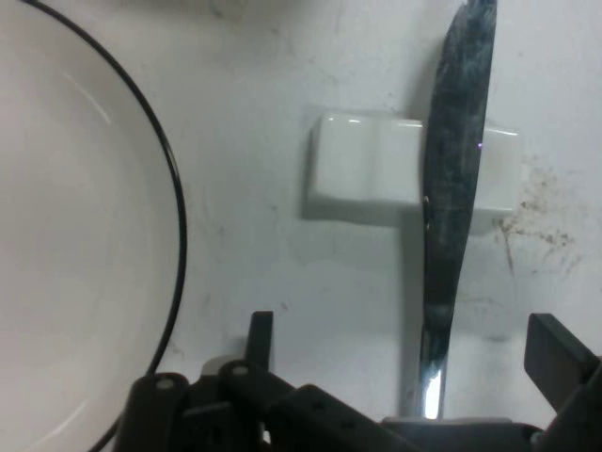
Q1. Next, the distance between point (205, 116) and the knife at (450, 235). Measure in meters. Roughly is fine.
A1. 0.10

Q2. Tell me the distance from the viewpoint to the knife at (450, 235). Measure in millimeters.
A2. 192

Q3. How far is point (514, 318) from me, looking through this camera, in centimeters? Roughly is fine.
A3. 20

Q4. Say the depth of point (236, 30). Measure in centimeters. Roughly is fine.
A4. 21

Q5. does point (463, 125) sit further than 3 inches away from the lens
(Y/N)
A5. Y.

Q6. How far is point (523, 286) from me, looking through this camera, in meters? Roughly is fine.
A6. 0.20

